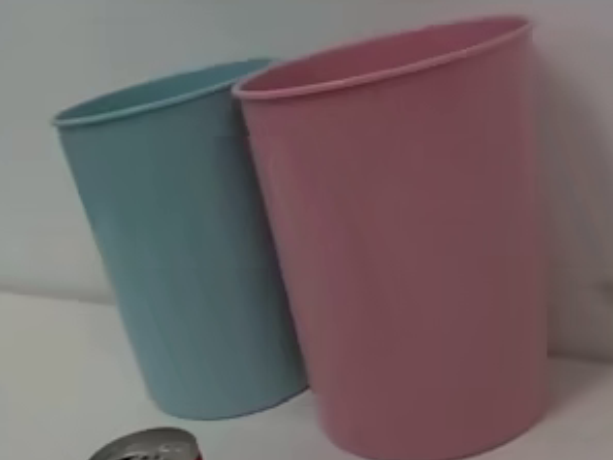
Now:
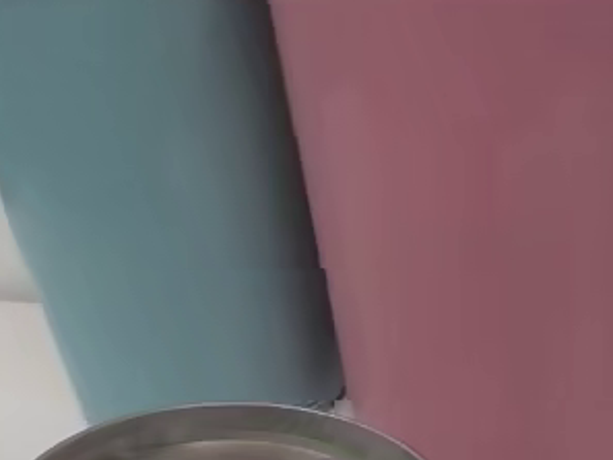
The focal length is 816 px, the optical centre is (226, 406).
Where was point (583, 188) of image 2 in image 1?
[412, 258]
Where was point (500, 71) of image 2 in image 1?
[359, 193]
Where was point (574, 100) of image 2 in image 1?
[401, 210]
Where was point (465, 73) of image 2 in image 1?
[341, 193]
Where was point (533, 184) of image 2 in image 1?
[384, 254]
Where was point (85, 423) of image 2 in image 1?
[146, 391]
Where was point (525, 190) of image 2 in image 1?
[380, 258]
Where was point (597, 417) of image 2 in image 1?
[438, 393]
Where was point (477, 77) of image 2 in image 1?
[348, 196]
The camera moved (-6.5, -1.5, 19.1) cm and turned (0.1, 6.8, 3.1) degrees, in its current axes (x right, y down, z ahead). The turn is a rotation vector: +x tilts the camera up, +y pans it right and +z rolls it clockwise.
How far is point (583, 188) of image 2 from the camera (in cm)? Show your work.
Same point in image 1: (412, 258)
Lens distortion: small
With the camera's turn undone = (412, 258) rotated by (-0.1, -6.8, -3.1) degrees = (304, 255)
Shift in x = 304 - 583 = -279 px
Pixels from centre = 304 - 226 = 78 px
Depth = (focal length * move right - pixels from centre * move ahead) / shift = (816 * (-6.5) - 78 * 19.1) / (-279) = (-5304 - 1489.8) / (-279) = -6793.8 / (-279) = 24.4 cm
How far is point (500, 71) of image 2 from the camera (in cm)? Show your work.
Same point in image 1: (359, 193)
Lens distortion: small
With the camera's turn undone = (359, 193) rotated by (-0.1, -6.8, -3.1) degrees = (250, 193)
Shift in x = 250 - 500 = -250 px
Pixels from centre = 250 - 226 = 24 px
Depth = (focal length * move right - pixels from centre * move ahead) / shift = (816 * (-6.5) - 24 * 19.1) / (-250) = (-5304 - 458.4) / (-250) = -5762.4 / (-250) = 23.0 cm
